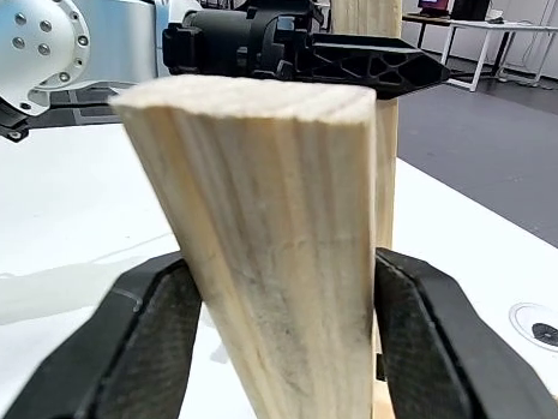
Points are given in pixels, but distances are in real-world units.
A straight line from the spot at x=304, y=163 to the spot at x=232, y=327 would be 47 millimetres long.
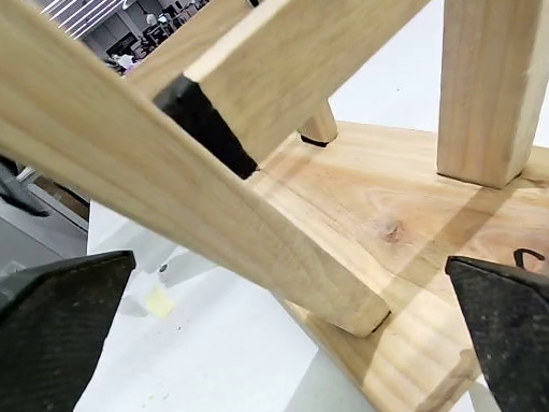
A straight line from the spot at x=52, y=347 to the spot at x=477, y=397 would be 129 millimetres long.
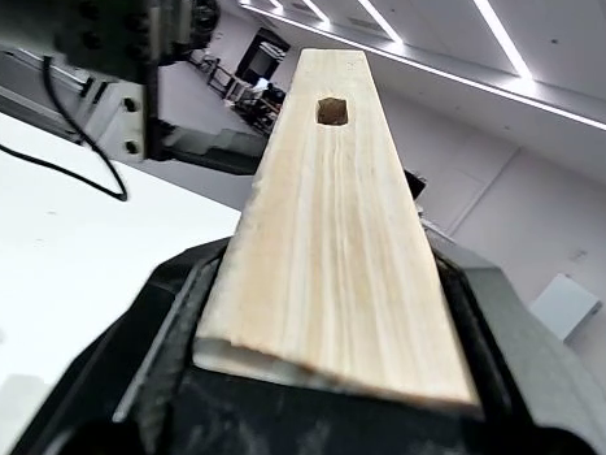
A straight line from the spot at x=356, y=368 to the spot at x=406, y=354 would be 8 millimetres long.
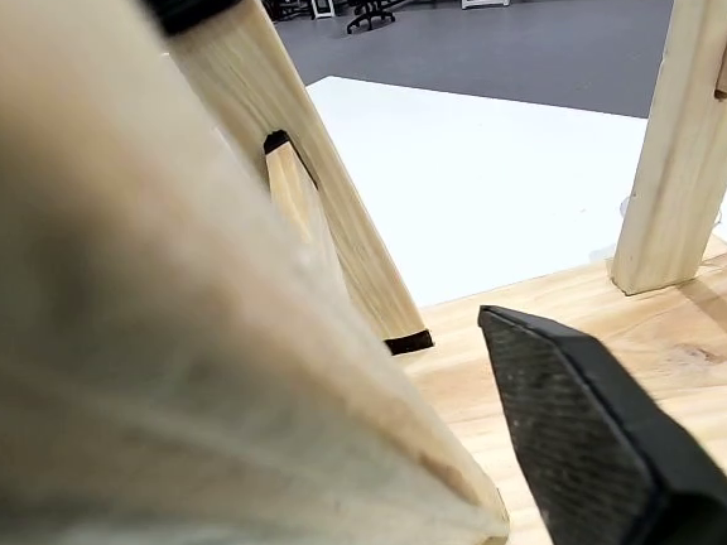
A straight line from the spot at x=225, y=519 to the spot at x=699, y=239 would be 265 millimetres long.
